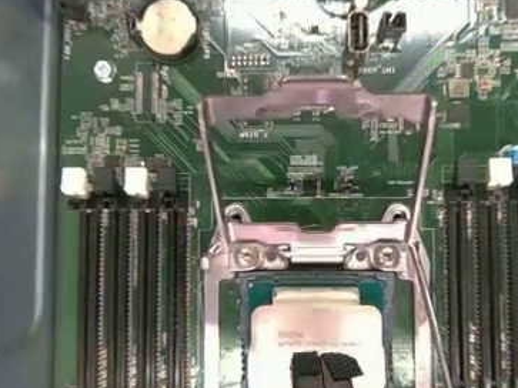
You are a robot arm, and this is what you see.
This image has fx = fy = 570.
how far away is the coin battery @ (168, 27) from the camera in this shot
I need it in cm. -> about 19.5cm
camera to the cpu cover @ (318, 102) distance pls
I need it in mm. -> about 196mm
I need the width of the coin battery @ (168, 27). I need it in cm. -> about 2.3cm
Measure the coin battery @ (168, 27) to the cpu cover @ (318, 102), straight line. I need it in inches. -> about 2.3in
